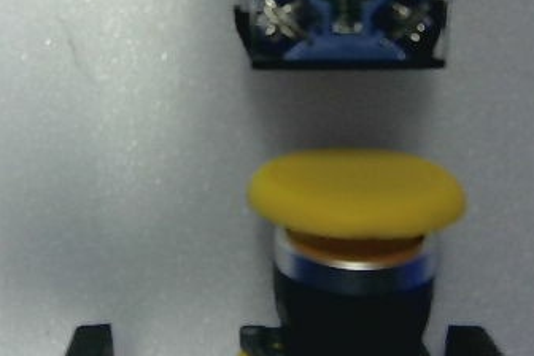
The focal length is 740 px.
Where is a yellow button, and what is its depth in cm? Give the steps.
Location: (328, 193)
Edges: (248, 194), (463, 194)
Size in pixels = 463 - 248 = 215 px
Actual size ≈ 3.9 cm
Distance from the camera = focal length × actual size / size in pixels = 740 × 3.9 / 215 = 13.4 cm
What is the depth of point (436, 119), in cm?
15.3
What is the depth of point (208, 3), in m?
0.15
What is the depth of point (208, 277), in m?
0.16
